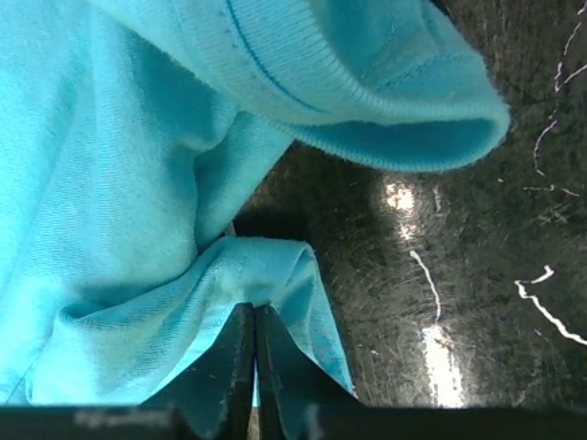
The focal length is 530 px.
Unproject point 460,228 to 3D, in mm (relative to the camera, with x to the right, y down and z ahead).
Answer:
(45, 3, 146)

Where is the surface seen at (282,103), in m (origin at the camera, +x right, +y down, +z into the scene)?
(-0.002, -0.017, 0.080)

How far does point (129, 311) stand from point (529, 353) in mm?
121

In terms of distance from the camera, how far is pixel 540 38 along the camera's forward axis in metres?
0.12

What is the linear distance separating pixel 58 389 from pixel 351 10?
13.0 centimetres

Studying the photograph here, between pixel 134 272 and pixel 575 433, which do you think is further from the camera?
pixel 134 272

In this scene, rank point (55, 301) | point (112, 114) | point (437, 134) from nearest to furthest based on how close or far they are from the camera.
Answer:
1. point (437, 134)
2. point (112, 114)
3. point (55, 301)

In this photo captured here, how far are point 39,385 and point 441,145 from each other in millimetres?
135

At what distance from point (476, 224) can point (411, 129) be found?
58mm

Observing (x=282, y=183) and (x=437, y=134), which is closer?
(x=437, y=134)

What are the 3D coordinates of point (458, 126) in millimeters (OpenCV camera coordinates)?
(30, -17, 97)

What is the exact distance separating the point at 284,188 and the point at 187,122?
0.03m

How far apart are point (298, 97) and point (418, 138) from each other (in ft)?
0.10

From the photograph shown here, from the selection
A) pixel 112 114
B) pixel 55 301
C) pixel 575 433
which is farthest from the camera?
pixel 55 301

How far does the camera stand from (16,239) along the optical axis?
0.494ft

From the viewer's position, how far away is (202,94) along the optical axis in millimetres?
123

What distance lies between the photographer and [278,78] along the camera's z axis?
76 mm

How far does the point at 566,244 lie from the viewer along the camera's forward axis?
14.6 cm

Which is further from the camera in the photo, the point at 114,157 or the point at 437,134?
the point at 114,157

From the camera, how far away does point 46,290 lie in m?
0.14

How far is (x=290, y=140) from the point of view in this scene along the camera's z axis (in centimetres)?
13.6

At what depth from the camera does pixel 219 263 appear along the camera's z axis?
0.14 m

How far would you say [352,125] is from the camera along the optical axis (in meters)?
0.10
